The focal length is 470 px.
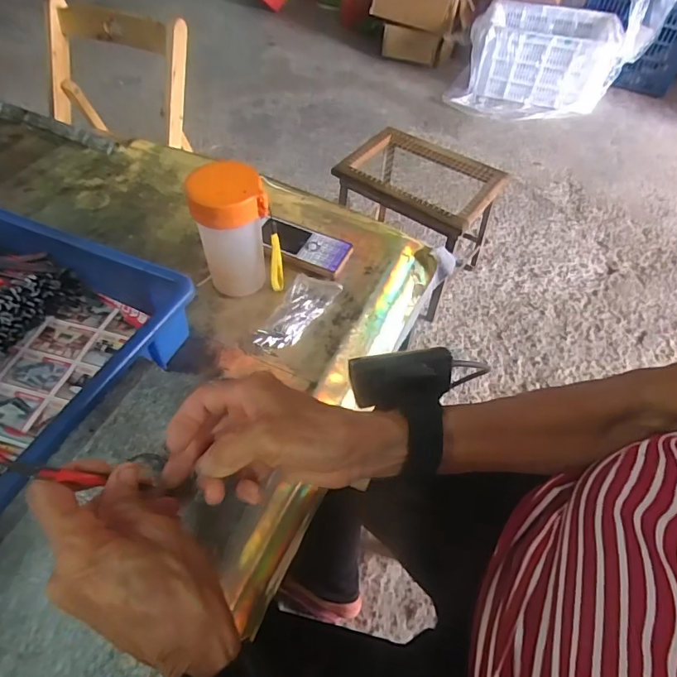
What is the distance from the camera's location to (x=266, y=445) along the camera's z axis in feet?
0.829

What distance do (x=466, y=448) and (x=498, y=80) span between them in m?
2.048

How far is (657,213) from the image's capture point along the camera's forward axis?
5.032 feet

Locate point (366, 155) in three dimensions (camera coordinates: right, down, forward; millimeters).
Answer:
(65, -432, 1102)

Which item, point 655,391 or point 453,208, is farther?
point 453,208

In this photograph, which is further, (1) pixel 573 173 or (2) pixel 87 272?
(1) pixel 573 173

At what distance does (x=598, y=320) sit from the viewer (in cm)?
123.6

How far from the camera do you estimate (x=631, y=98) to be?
78.48 inches

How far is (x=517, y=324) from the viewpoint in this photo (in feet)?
4.021

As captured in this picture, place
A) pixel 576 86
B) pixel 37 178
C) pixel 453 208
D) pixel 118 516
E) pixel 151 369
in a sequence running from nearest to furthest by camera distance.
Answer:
pixel 118 516
pixel 151 369
pixel 37 178
pixel 453 208
pixel 576 86

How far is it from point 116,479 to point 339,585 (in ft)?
1.855

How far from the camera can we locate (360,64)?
208.9 centimetres

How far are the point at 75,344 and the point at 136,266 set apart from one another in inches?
4.15

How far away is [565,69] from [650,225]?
2.477ft

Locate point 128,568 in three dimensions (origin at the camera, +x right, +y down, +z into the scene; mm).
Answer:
(-94, 103, 209)

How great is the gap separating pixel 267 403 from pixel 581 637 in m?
0.197

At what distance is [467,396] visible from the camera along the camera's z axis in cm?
109.1

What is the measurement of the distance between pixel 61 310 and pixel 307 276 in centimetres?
26.4

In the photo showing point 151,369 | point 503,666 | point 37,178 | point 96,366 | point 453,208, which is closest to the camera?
point 503,666

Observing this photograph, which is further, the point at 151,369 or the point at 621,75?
the point at 621,75

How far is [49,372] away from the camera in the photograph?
1.465ft

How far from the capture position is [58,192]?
2.028 feet

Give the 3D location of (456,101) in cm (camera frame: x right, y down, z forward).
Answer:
(48.6, -97.6, 192.5)
